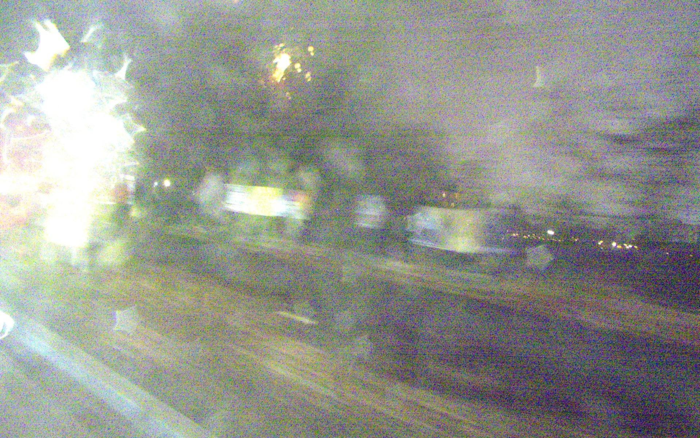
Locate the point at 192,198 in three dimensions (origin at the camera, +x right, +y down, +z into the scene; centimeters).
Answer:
(-580, -107, 1312)

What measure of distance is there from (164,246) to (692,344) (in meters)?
11.1

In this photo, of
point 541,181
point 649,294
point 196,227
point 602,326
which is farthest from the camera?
point 196,227

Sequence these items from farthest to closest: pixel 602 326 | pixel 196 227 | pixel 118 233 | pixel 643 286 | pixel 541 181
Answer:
pixel 196 227 → pixel 118 233 → pixel 541 181 → pixel 643 286 → pixel 602 326

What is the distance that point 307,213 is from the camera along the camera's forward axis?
10153 mm

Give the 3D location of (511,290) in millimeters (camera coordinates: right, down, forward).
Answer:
(3217, 1187, 7227)

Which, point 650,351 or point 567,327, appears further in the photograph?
point 567,327

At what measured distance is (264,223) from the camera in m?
10.8

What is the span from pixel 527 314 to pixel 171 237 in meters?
10.6

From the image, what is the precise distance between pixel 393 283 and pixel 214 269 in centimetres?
380

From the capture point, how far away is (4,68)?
8520mm

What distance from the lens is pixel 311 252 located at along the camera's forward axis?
9.81 meters

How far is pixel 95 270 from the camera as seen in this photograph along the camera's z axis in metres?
6.22

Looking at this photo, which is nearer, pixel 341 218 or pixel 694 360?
pixel 341 218

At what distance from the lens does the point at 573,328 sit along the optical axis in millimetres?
5952

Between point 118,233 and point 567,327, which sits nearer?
point 567,327

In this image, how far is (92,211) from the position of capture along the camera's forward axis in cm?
613

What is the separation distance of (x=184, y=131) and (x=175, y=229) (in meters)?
3.44

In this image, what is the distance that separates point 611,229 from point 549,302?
1728 mm

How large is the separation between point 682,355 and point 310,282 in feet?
19.2

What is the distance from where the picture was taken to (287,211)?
10.4 m

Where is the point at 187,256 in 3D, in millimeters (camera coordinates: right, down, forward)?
(-3914, 628, 8593)

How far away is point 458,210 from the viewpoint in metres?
7.82
